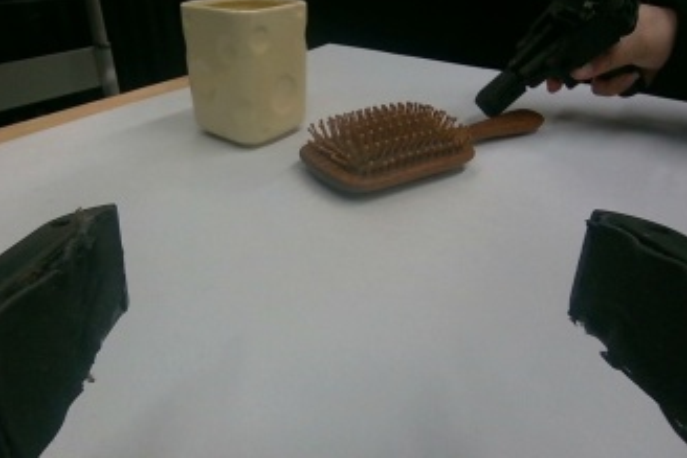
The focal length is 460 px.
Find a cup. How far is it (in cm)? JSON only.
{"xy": [241, 28], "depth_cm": 33.3}
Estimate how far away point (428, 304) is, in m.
0.231
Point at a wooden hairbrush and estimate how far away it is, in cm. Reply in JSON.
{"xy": [382, 147], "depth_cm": 33.2}
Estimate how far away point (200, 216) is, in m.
0.300
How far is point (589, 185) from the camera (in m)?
0.340
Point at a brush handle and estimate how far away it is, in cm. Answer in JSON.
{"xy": [516, 122], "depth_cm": 41.1}
